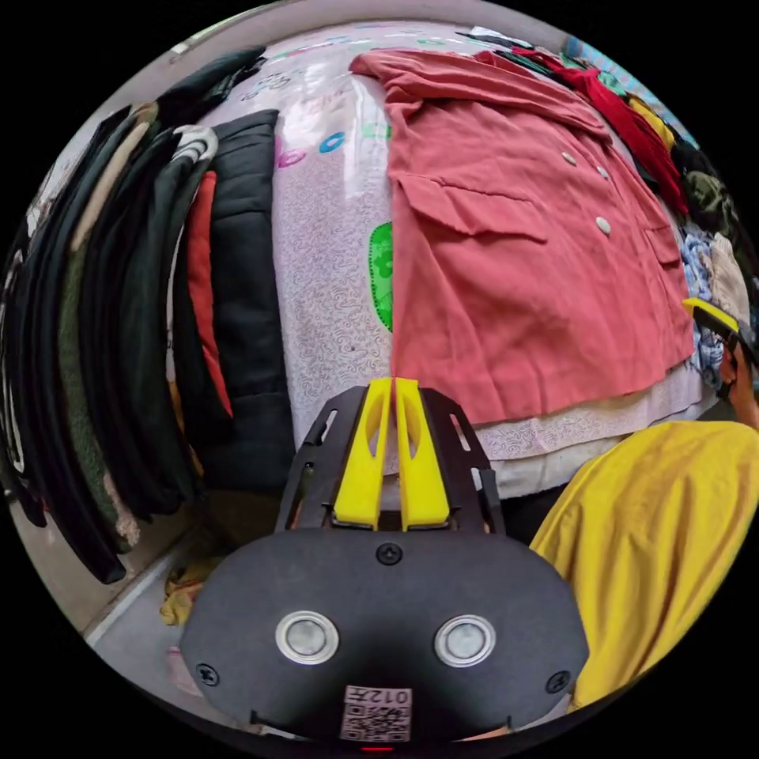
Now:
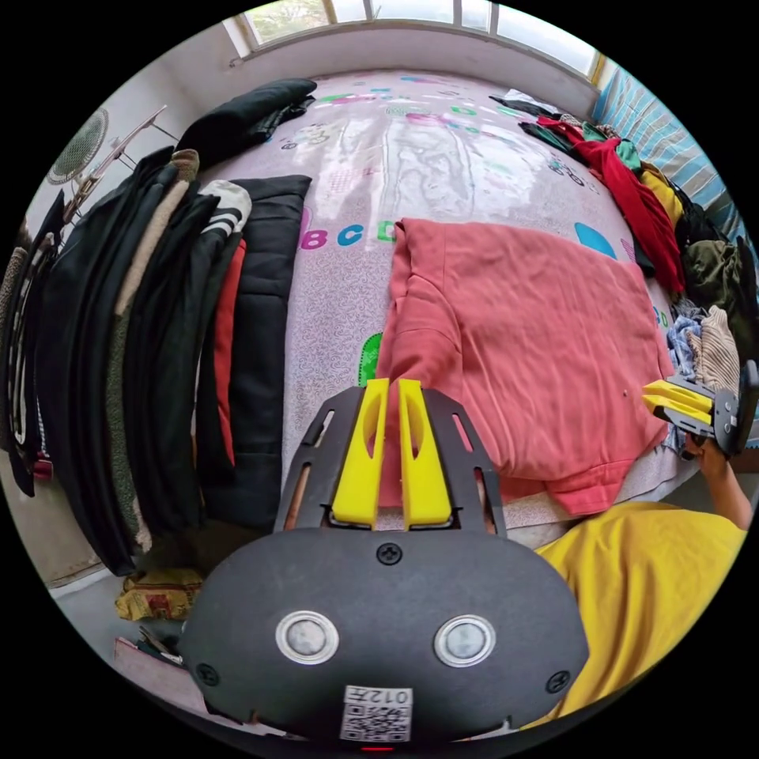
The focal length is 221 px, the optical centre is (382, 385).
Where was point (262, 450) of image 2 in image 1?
[263, 389]
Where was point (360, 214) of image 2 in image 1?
[339, 124]
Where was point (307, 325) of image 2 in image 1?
[297, 234]
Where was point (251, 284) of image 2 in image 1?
[226, 207]
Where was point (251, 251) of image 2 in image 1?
[222, 179]
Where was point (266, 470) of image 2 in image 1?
[272, 414]
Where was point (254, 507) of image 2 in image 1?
[264, 464]
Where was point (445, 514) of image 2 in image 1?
on the gripper
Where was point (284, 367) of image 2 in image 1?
[276, 286]
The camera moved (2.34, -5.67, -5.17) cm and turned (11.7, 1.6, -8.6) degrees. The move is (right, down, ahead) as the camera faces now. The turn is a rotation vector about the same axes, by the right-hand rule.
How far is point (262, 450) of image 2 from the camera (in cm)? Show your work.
Match in image 1: (263, 389)
Lens distortion: too large to triangulate
Depth by eye ≈ 26.0 cm
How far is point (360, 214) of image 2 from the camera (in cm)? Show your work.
Match in image 1: (339, 124)
Lens distortion: too large to triangulate
Depth by eye ≈ 29.9 cm
